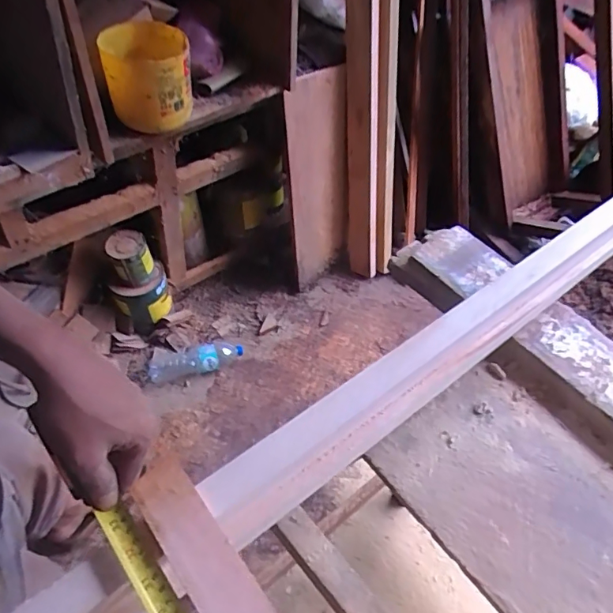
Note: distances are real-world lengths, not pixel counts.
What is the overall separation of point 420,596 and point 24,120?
142.3 cm

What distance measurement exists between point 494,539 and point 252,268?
4.560 ft

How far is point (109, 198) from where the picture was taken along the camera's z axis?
4.221 ft

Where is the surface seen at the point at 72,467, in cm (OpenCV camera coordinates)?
(-16.9, 11.6, 35.8)

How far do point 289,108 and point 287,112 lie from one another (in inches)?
0.45

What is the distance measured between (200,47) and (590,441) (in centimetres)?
112.7

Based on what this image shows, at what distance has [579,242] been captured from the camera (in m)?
0.690

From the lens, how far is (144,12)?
40.49 inches

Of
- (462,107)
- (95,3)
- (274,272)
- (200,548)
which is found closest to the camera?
(200,548)

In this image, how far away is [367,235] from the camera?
5.871 feet

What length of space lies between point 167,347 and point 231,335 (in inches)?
8.61

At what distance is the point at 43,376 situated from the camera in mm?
340

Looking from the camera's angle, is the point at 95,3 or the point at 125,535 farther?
the point at 95,3

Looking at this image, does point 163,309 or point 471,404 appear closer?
point 471,404

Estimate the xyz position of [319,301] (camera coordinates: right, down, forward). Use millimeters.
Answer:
(49, -19, 1853)

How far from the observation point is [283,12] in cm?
105.5

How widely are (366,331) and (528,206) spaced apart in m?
1.004

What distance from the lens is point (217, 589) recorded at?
36.1 cm

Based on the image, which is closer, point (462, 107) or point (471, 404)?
point (471, 404)

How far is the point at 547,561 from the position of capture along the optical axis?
1.708 feet

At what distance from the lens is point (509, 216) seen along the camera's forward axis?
216.2 centimetres

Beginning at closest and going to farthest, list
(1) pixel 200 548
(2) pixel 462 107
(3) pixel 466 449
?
(1) pixel 200 548 → (3) pixel 466 449 → (2) pixel 462 107

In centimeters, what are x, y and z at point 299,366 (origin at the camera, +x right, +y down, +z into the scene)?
(-2.2, 19.3, 160.6)
